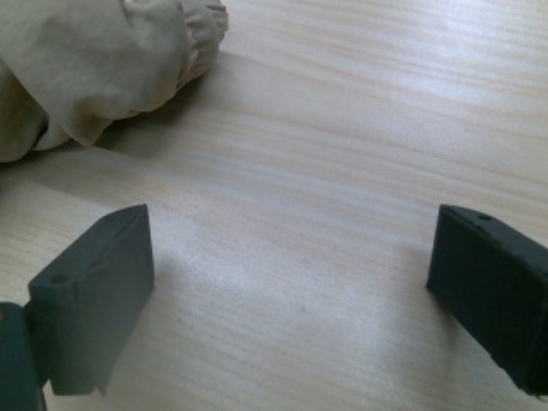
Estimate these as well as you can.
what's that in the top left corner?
a crumpled piece of beige fabric

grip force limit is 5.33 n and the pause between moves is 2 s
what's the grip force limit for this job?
5.33 n

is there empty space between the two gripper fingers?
yes, there is

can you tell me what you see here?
two dark gripper fingers are open over a pale wood-grain surface, with some bunched-up beige fabric at the upper left.

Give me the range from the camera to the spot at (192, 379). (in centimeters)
9.2

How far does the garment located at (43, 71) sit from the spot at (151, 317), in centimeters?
7.7

